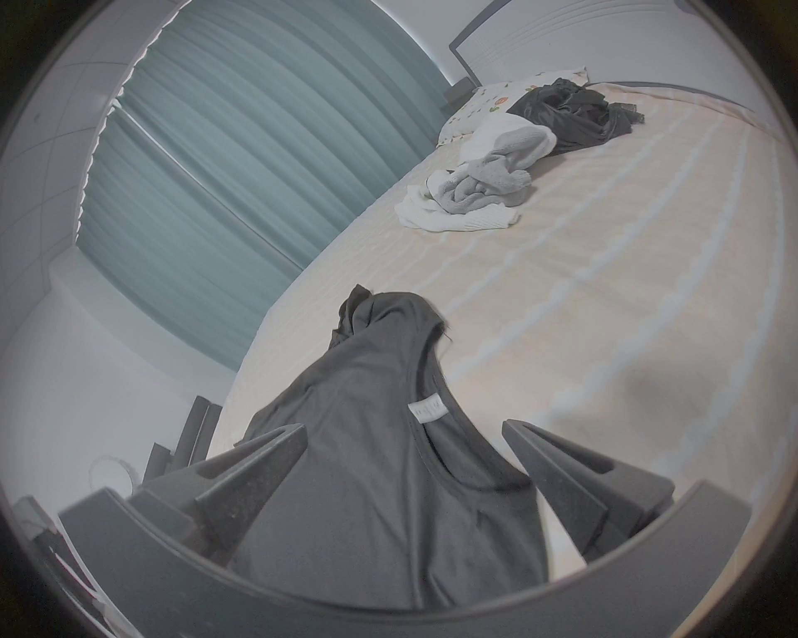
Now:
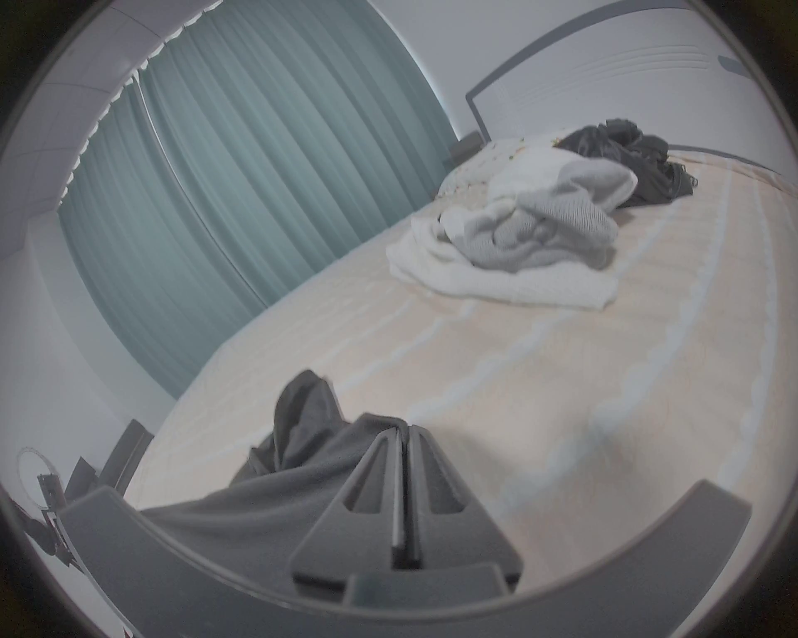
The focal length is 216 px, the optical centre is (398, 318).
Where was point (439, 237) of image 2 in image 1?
[425, 196]
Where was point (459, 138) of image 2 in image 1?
[452, 84]
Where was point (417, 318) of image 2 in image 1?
[418, 248]
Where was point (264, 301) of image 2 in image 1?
[300, 265]
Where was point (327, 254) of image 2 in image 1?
[348, 214]
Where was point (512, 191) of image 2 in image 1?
[470, 157]
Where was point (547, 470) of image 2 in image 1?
[464, 296]
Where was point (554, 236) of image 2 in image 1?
[486, 189]
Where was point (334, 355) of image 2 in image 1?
[371, 280]
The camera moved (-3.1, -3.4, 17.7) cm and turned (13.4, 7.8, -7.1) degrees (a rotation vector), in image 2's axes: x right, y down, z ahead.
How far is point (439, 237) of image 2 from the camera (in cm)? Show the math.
Match in image 1: (425, 196)
Lens distortion: too large to triangulate
Estimated depth ≈ 26.1 cm
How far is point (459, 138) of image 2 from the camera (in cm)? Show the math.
Match in image 1: (452, 84)
Lens distortion: too large to triangulate
Estimated depth ≈ 117.4 cm
